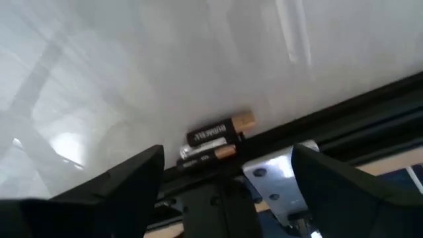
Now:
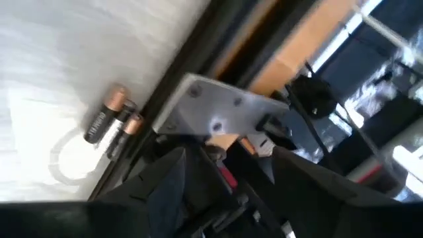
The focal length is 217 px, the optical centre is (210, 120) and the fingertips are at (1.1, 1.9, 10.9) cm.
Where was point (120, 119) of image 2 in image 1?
[229, 140]
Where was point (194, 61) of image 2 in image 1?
[319, 134]
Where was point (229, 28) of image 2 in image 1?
[355, 130]
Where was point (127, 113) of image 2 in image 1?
[238, 139]
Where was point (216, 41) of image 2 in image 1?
[341, 132]
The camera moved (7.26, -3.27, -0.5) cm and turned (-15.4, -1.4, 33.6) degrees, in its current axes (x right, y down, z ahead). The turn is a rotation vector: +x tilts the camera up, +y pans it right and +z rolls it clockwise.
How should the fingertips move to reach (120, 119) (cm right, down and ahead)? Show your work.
In image 1: (229, 140)
Lens distortion: small
With the camera's turn undone = (229, 140) rotated by (15.4, 1.4, -33.6) degrees = (226, 69)
Disparity in x = 226 − 120 = 106 px
Pixels from centre = 226 − 210 = 16 px
Depth = (focal length × move right − pixels from centre × move ahead) / disparity = (217 × 7.26 − 16 × (-0.5)) / 106 = (1575.42 − (-8)) / 106 = 1583.42 / 106 = 14.9 cm
Right of the camera = (x − centre x) × depth / focal length = (120 − 210) × 14.9 / 217 = -6.2 cm
Down from the camera = (y − centre y) × depth / focal length = (119 − 120) × 14.9 / 217 = -0.1 cm
Offset = (right, down, depth) − fingertips = (-6.2, -0.1, 14.9) − (1.1, 1.9, 10.9) = (-7.3, -2.0, 4.0) cm
Between the fingers? no
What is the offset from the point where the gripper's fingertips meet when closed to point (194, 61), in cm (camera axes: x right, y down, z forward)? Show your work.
In image 1: (319, 134)
Lens distortion: small
With the camera's turn undone = (319, 134) rotated by (15.4, 1.4, -33.6) degrees = (303, 8)
Disparity in x = 303 − 194 = 109 px
Pixels from centre = 303 − 210 = 93 px
Depth = (focal length × move right − pixels from centre × move ahead) / disparity = (217 × 7.26 − 93 × (-0.5)) / 109 = (1575.42 − (-46.5)) / 109 = 1621.92 / 109 = 14.9 cm
Right of the camera = (x − centre x) × depth / focal length = (194 − 210) × 14.9 / 217 = -1.1 cm
Down from the camera = (y − centre y) × depth / focal length = (61 − 120) × 14.9 / 217 = -4.1 cm
Offset = (right, down, depth) − fingertips = (-1.1, -4.1, 14.9) − (1.1, 1.9, 10.9) = (-2.2, -6.0, 4.0) cm
Between the fingers? no
